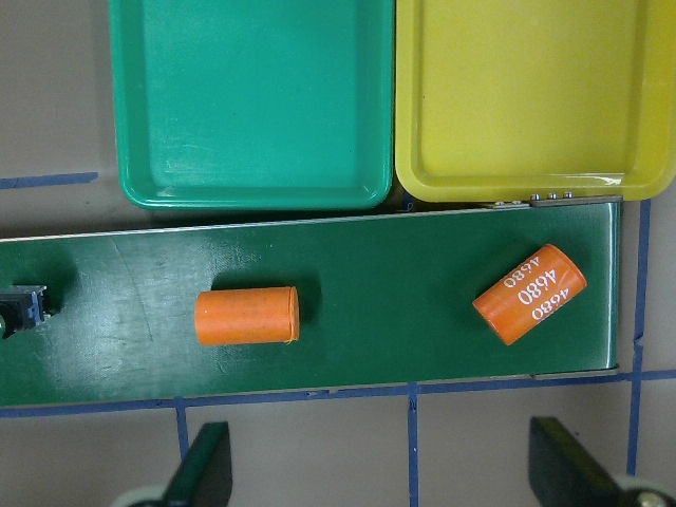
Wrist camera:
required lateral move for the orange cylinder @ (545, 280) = right
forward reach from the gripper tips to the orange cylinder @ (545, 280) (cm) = 24.8
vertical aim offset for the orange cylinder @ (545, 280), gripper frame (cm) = 0.8 up
